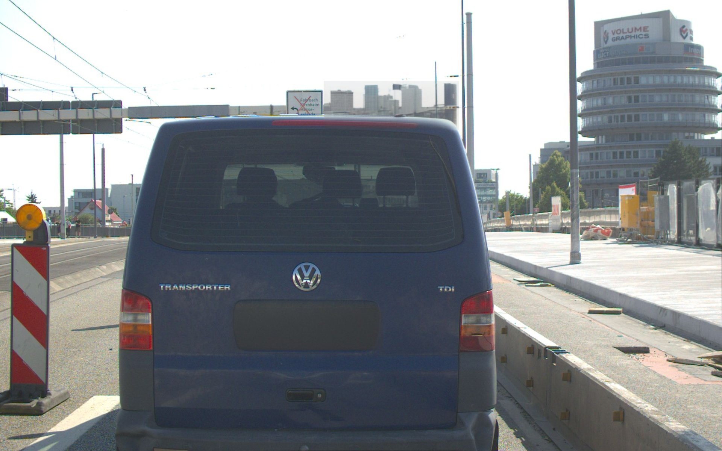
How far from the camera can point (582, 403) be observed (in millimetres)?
7902

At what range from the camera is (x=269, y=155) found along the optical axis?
580 centimetres

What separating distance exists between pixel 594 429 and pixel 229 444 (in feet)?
8.73

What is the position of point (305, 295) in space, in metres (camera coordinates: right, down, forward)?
(-0.24, 0.33, 5.77)

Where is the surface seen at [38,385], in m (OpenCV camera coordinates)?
(-2.34, 1.20, 9.41)

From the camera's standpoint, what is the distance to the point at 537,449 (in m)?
8.11

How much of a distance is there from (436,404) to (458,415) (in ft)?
0.40

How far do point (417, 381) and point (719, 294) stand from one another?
13870 millimetres

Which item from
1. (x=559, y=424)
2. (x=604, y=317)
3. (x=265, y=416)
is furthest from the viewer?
(x=604, y=317)

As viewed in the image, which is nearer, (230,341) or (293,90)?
(230,341)

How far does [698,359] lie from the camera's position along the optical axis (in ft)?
44.0

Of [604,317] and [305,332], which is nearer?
[305,332]

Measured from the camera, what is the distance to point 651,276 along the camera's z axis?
75.3 feet

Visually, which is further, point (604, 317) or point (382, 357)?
point (604, 317)

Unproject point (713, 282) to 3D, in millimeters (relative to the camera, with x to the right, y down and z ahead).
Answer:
(5871, 1011, 21339)

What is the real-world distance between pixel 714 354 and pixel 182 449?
952cm

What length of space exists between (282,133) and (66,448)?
3.11 m

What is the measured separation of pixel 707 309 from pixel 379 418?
1157 centimetres

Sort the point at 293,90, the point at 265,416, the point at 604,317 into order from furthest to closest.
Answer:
the point at 293,90, the point at 604,317, the point at 265,416

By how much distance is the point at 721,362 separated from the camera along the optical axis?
13.1m

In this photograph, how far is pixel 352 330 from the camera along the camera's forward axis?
5.83 metres

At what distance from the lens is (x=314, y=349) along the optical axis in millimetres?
5792

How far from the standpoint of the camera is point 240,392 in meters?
5.74
